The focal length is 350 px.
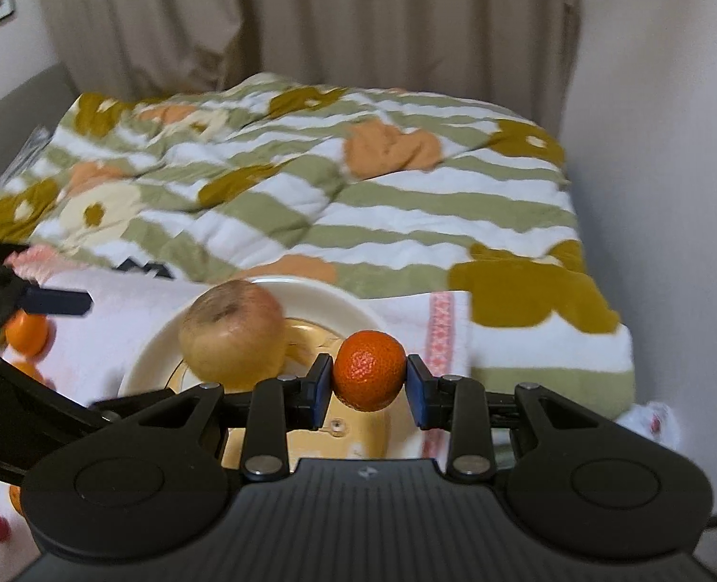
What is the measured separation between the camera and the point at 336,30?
0.99m

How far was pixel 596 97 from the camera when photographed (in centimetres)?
67.4

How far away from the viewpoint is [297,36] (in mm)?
1009

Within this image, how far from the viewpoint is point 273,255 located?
57.1 cm

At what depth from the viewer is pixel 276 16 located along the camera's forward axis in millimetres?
934

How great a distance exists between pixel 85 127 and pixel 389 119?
99.0 centimetres

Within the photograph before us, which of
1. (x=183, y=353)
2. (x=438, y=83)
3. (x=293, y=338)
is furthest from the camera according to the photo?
(x=438, y=83)

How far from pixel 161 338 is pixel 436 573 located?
247 mm

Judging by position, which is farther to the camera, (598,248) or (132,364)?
(598,248)

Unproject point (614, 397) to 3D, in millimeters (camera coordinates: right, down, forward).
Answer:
(281, 121, 305)

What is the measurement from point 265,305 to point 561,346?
0.30 metres

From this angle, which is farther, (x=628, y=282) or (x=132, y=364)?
(x=628, y=282)

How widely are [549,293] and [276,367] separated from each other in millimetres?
315

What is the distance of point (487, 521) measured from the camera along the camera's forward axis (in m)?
0.04

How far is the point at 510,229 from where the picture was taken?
1.889ft

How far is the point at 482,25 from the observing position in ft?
2.87

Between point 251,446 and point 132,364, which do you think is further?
point 132,364

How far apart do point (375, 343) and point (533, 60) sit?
1.25m

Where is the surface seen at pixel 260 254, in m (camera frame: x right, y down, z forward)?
(-0.160, -0.060, 0.566)

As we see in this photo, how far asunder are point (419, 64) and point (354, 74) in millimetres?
239

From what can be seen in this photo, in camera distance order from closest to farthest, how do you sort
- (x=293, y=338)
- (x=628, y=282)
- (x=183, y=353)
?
(x=183, y=353)
(x=293, y=338)
(x=628, y=282)

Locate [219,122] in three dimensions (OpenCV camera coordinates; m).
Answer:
(-0.407, -0.487, 0.896)

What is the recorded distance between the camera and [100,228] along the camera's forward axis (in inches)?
25.85
